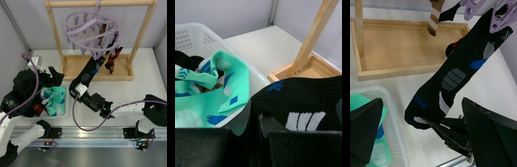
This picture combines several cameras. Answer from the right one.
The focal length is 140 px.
the sock near <459, 76> left-right relation to gripper = right
approach-axis distance from the jaw tips to the sock near <459, 76> (inches) = 5
